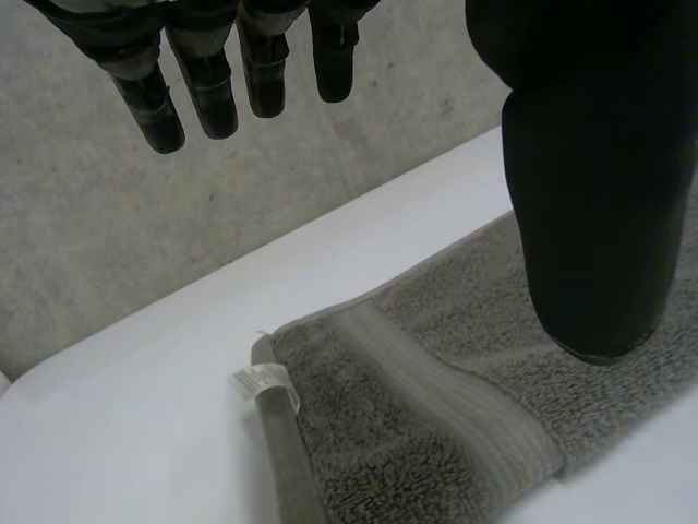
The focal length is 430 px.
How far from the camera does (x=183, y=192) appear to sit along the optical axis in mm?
615

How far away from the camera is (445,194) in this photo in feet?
1.801

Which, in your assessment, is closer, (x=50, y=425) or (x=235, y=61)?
(x=50, y=425)

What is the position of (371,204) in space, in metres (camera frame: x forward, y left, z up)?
(0.642, -0.032, 0.091)

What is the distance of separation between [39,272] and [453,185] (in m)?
0.570

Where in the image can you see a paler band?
[435,382]

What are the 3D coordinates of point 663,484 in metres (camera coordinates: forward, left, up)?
(0.156, -0.115, -0.080)

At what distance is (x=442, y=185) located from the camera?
23.08 inches

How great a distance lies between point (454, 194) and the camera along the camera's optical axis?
53.6 cm

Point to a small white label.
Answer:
(260, 378)

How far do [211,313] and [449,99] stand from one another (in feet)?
1.738

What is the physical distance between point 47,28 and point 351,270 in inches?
18.71

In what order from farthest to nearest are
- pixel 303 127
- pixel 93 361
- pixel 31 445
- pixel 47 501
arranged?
1. pixel 303 127
2. pixel 93 361
3. pixel 31 445
4. pixel 47 501

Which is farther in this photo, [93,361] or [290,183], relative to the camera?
[290,183]

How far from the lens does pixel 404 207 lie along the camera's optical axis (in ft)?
1.850

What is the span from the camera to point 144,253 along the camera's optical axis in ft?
2.020

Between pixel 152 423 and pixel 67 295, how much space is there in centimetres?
35.6

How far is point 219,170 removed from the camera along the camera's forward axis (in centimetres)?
62.6

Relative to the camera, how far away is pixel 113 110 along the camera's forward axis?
56.0 centimetres
